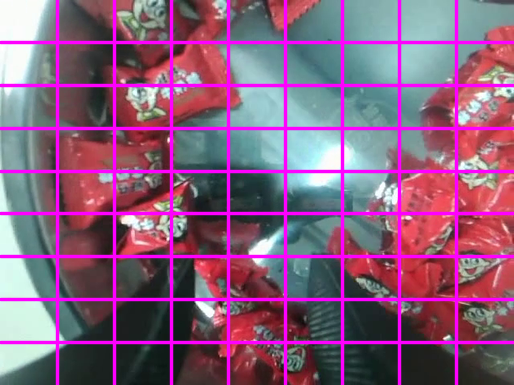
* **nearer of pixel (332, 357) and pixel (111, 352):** pixel (111, 352)
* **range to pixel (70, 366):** 6.2 centimetres
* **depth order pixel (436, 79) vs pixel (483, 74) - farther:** pixel (436, 79)
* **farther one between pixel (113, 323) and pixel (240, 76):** pixel (240, 76)
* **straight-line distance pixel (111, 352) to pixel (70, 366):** 0.7 centimetres
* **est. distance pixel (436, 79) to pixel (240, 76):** 7.9 centimetres
